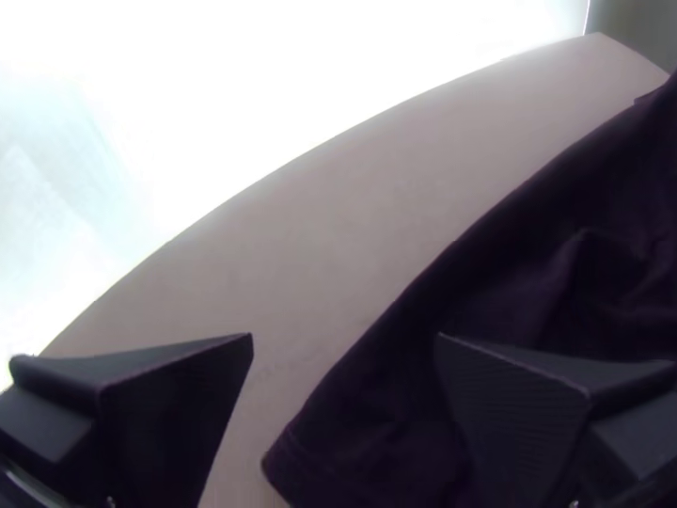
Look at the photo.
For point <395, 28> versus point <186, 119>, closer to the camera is point <186, 119>.
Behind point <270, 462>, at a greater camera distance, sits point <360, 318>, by 0.04 m.
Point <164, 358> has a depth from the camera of 0.06 m.
